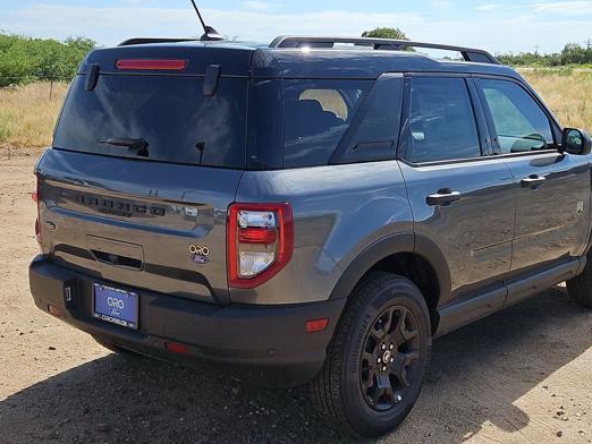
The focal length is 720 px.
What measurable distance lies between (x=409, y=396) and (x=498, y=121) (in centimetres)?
185

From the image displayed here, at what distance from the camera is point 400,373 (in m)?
3.75

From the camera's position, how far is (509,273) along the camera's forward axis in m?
4.47

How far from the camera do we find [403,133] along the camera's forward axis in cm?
373

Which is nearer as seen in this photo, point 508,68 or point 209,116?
point 209,116

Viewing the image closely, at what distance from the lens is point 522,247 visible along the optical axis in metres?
4.50

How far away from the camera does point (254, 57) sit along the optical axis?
10.4 ft

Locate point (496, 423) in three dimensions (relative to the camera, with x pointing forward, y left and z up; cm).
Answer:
(387, -108, -108)

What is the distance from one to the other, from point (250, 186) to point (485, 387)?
2173mm

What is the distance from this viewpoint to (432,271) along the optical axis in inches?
151

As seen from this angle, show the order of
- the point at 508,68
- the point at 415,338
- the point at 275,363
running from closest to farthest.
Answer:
the point at 275,363, the point at 415,338, the point at 508,68

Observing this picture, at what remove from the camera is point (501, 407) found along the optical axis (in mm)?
4053

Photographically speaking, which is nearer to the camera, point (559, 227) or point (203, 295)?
point (203, 295)

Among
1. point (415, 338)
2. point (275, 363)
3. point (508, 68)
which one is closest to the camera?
point (275, 363)

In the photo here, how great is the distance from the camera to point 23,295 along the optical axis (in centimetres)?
589

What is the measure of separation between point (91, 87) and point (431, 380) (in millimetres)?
2586

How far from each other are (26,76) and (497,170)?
104 feet

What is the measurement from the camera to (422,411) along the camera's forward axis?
157 inches

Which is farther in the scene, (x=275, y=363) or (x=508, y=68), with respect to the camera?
(x=508, y=68)

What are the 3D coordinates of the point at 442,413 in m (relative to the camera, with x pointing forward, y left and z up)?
(3.96, -0.81, -1.06)

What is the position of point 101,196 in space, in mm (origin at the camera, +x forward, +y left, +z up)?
(3444, 918, 121)

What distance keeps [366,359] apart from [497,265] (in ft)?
3.96

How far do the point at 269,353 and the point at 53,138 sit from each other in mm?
1774
